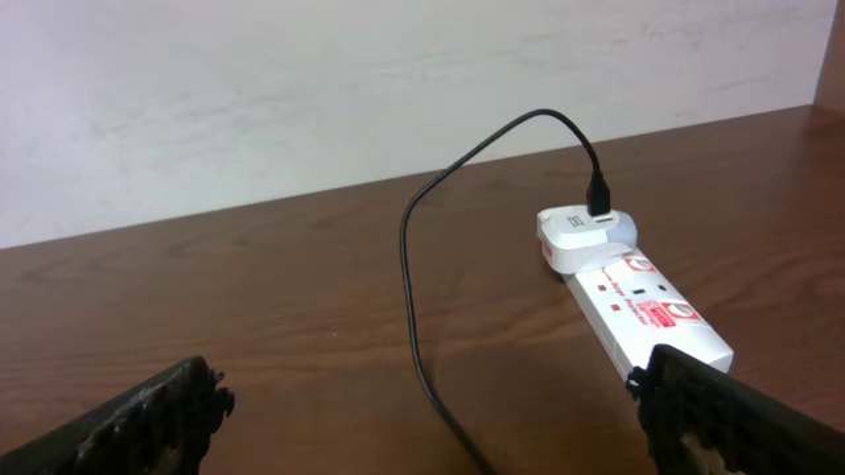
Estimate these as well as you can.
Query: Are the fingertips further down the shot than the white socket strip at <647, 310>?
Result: Yes
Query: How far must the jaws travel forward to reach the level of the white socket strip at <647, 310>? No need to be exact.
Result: About 168mm
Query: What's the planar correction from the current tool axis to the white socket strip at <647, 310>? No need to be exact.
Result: Right 152mm / down 93mm
